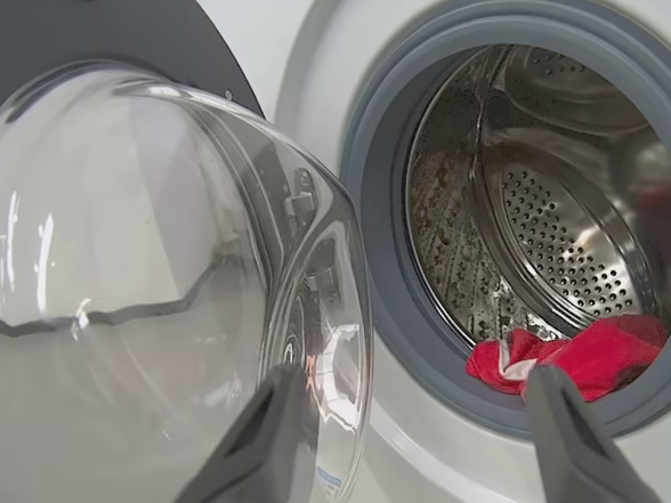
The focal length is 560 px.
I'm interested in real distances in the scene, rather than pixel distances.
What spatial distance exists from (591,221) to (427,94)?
1.124ft

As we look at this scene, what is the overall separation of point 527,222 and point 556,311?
0.128 meters

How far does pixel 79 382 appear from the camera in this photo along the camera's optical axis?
242 mm

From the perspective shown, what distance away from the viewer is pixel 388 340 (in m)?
0.519

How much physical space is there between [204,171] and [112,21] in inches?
3.75

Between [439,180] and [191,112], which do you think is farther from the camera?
[439,180]

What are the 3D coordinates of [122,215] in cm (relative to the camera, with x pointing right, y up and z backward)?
(-9.8, 1.7, -27.1)

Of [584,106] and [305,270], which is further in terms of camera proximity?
[584,106]

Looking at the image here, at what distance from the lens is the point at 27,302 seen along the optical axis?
232 millimetres

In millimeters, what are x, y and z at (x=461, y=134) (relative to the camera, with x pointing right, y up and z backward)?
(160, 148, -699)

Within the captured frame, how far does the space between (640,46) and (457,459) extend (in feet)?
1.232

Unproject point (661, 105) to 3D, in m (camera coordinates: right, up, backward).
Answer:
(0.184, 0.083, -0.299)

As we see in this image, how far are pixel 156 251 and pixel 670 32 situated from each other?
0.959 feet

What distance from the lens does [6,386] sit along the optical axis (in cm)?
22.3

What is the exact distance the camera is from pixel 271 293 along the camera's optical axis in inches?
12.40

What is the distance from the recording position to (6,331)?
225 mm

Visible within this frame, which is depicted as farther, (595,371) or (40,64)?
(595,371)

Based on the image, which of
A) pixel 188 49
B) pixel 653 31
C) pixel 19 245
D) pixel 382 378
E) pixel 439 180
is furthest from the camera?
pixel 439 180

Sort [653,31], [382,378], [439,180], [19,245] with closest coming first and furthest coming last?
[19,245] < [653,31] < [382,378] < [439,180]

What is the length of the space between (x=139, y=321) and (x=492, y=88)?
0.559 m

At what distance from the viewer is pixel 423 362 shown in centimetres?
50.5

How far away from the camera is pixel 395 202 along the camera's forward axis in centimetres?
53.9

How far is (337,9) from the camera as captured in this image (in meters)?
0.450
